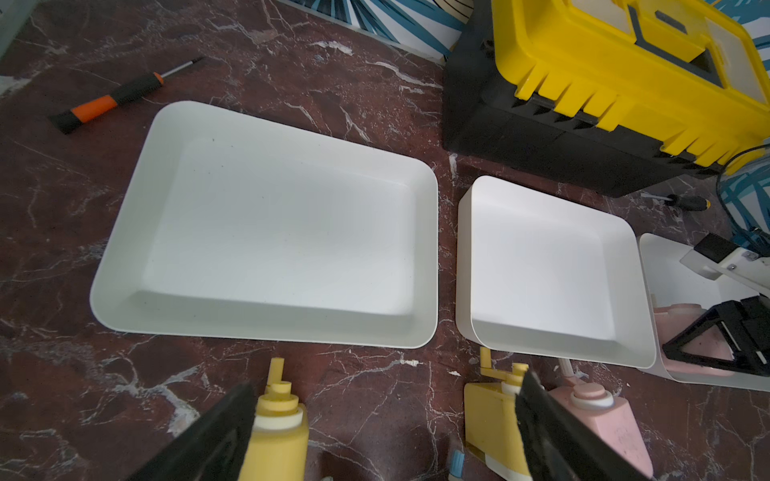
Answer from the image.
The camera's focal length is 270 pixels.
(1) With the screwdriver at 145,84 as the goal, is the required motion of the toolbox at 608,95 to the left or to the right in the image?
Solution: Left.
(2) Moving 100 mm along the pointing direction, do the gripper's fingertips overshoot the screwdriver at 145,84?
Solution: No.
